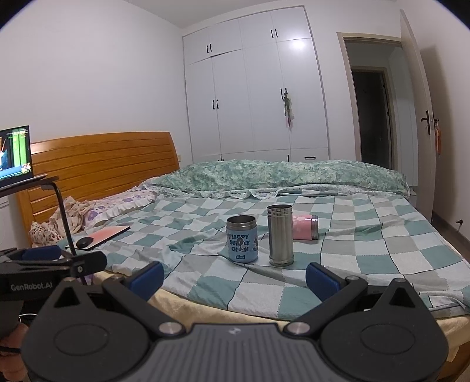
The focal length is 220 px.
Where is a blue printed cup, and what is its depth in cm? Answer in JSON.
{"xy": [242, 241], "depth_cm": 53.7}
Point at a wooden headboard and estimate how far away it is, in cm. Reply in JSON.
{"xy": [102, 167], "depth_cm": 145.7}
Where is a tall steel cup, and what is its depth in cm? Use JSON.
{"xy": [280, 235], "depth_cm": 51.4}
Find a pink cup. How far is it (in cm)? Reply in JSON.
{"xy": [305, 226], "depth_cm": 62.2}
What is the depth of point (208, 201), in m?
1.222
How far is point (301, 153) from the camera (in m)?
2.213
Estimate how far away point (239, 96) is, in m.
2.288
